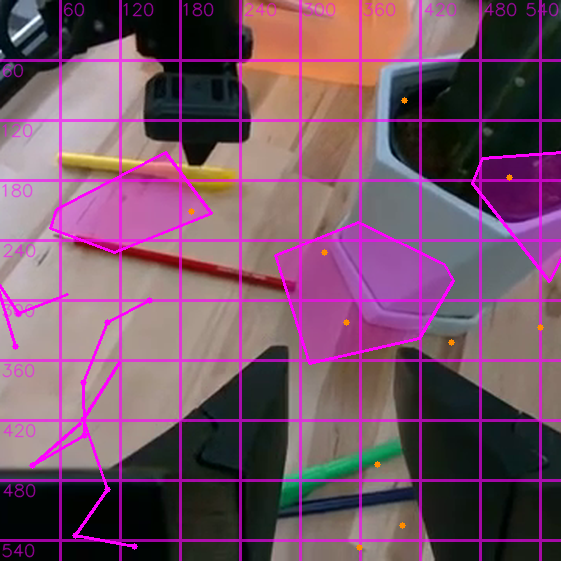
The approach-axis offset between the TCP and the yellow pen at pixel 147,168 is 30.2cm.
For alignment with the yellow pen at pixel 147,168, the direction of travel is left.
